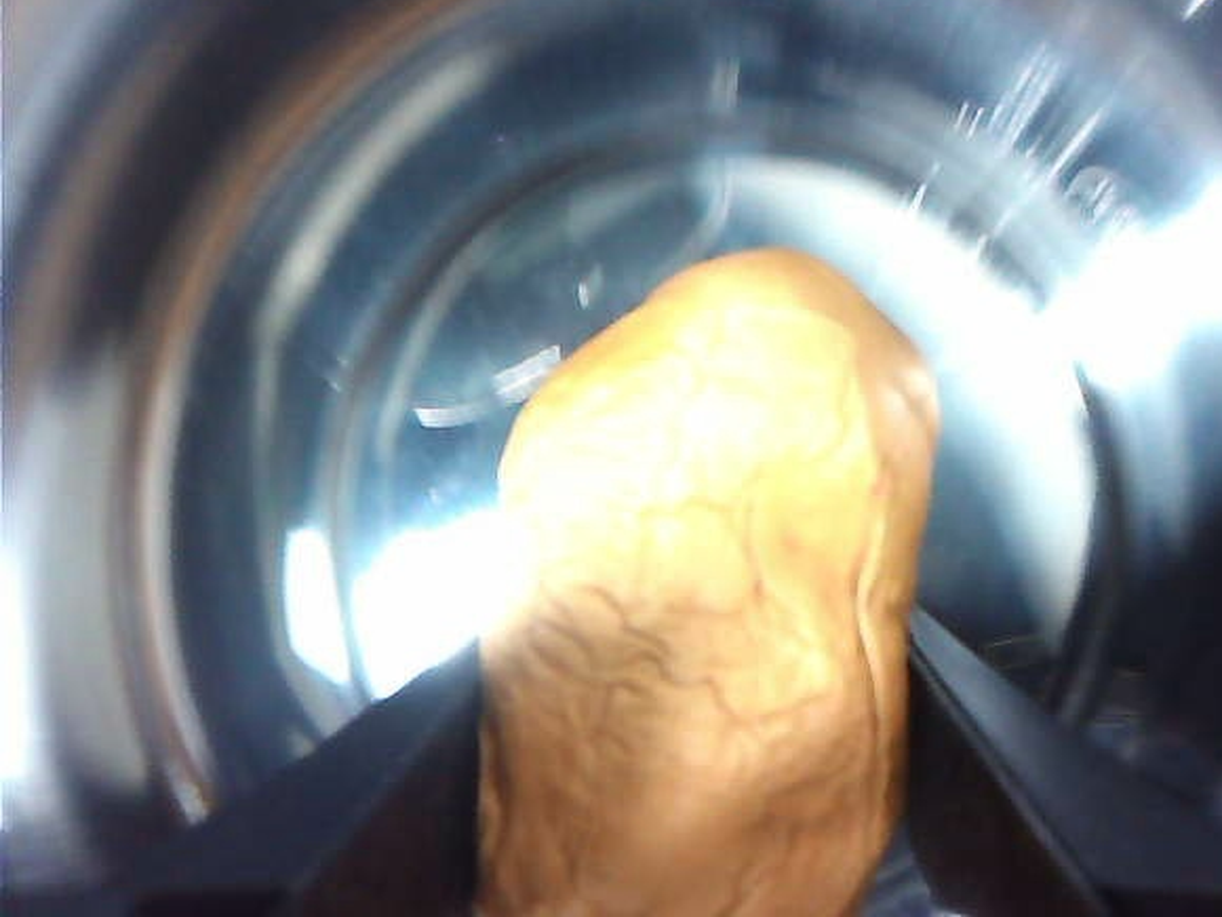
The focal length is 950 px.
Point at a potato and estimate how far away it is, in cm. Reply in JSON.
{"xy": [706, 603], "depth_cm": 9.5}
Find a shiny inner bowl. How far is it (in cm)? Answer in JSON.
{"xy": [319, 327], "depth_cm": 16.3}
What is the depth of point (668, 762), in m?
0.092
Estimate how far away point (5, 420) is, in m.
0.137
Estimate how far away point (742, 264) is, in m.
0.109
